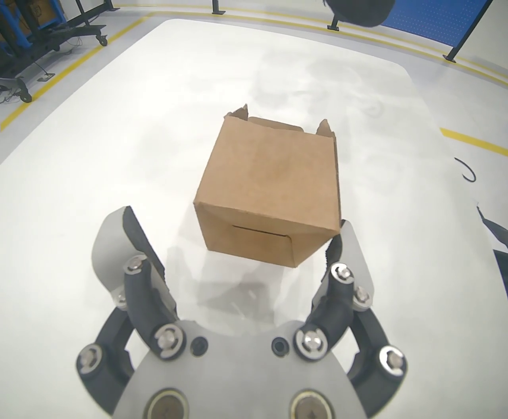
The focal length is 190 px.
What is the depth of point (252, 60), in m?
0.35
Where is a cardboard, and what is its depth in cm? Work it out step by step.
Pixel: (267, 201)
Endpoints: (203, 173), (339, 199)
Apparent span = √((339 - 203)² + (199 - 173)²) = 138 px
Real span ≈ 8.0 cm
Distance from the camera = focal length × real span / apparent span = 190 × 8.0 / 138 = 11.0 cm
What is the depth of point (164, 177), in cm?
20.6
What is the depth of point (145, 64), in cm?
32.2
